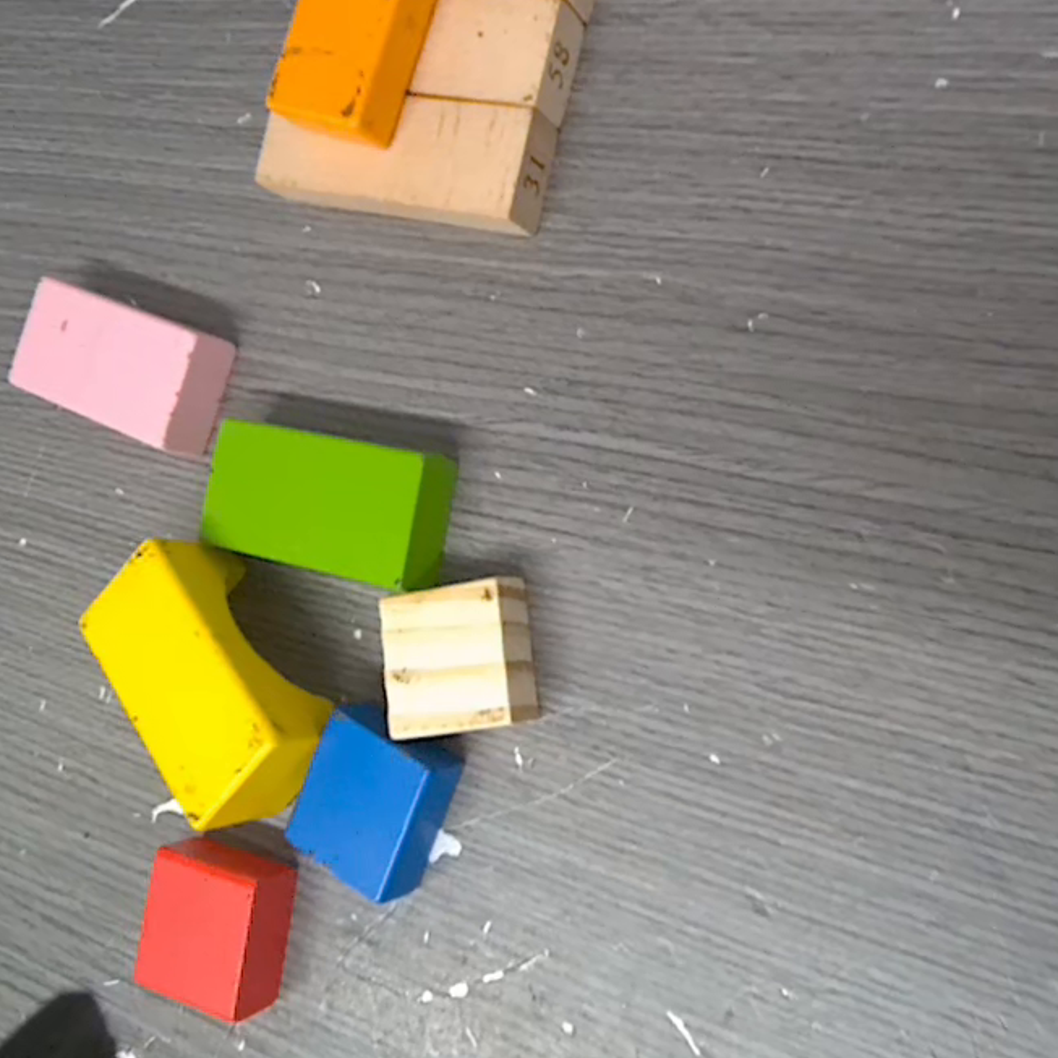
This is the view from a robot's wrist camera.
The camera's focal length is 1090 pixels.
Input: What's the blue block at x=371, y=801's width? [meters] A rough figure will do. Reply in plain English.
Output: The estimated width of the blue block at x=371, y=801 is 0.03m.
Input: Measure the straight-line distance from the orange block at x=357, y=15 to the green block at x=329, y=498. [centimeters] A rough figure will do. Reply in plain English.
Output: Taking depth into account, the orange block at x=357, y=15 and the green block at x=329, y=498 are 10cm apart.
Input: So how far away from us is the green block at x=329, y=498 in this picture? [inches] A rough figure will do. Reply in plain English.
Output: The green block at x=329, y=498 lies at roughly 10in from the camera.
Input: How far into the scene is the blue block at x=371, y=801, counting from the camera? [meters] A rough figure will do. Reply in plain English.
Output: The blue block at x=371, y=801 appears at a camera distance of 0.23m.
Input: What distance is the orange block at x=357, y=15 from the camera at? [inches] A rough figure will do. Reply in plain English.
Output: Along the camera's viewing axis, the orange block at x=357, y=15 is 10in out.
